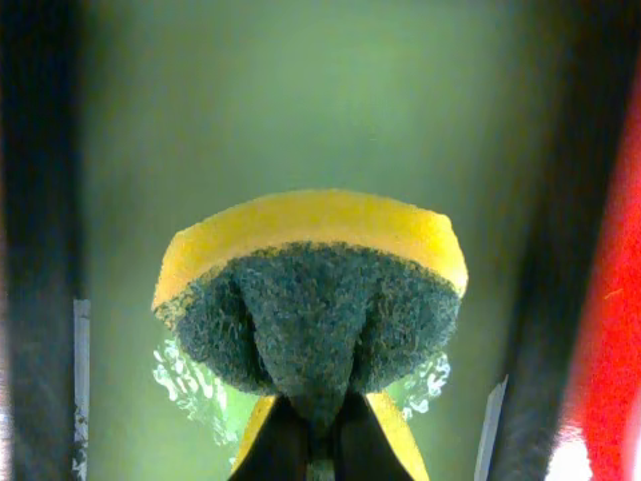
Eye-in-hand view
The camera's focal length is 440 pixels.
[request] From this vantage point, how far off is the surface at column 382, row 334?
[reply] 7.8 cm
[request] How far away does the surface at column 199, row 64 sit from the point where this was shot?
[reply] 16.4 cm
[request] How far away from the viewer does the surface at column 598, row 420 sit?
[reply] 18.2 cm
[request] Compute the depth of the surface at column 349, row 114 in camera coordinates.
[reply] 16.5 cm
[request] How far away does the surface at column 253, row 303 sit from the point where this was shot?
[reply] 7.3 cm
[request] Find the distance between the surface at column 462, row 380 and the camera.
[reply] 18.1 cm
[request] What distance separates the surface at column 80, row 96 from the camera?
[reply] 16.6 cm
